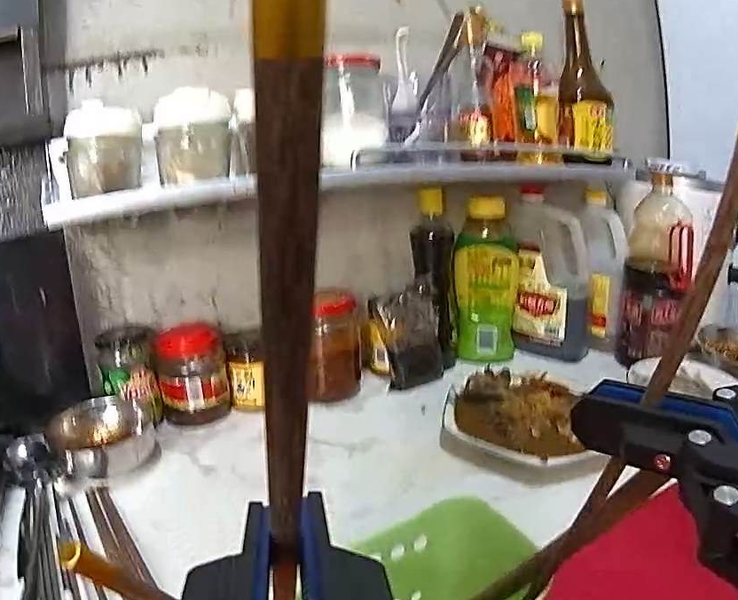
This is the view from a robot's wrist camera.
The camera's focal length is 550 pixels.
Q1. Give me the depth of the point at (x=257, y=465).
A1. 55.0 centimetres

Q2. I want to know how far the point at (x=237, y=505) is from the point at (x=344, y=492).
A2. 10.5 centimetres

Q3. What distance is there between the point at (x=17, y=587) and the point at (x=412, y=469)?
A3. 39.7 centimetres

Q4. Tell me if the point at (x=17, y=587) is farther away than the point at (x=344, y=492). Return a boolean.
A4. false

Q5. What's the depth of the point at (x=565, y=420) in this frame?
A5. 56.1 centimetres

Q6. Does the point at (x=16, y=455) fall at a range of less than 120 centimetres from the camera? Return a boolean.
A6. true

Q7. If you measured straight from the point at (x=257, y=465) to the point at (x=565, y=420) with a ruler, what would you get?
A7. 33.8 centimetres

Q8. Is it more than 110 centimetres from the camera to the point at (x=412, y=469)? Return a boolean.
A8. false

